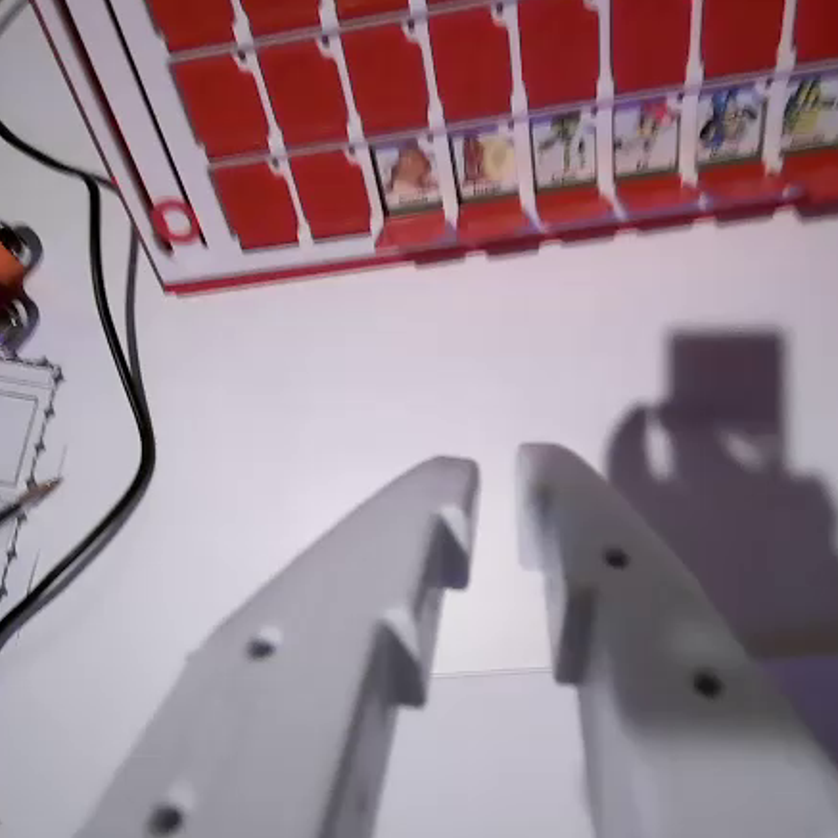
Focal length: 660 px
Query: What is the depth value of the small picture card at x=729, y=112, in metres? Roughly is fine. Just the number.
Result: 0.25
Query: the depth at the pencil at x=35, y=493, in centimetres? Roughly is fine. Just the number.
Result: 30
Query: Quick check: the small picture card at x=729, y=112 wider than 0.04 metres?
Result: no
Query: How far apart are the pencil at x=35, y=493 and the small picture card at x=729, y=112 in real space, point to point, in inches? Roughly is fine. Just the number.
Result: 13
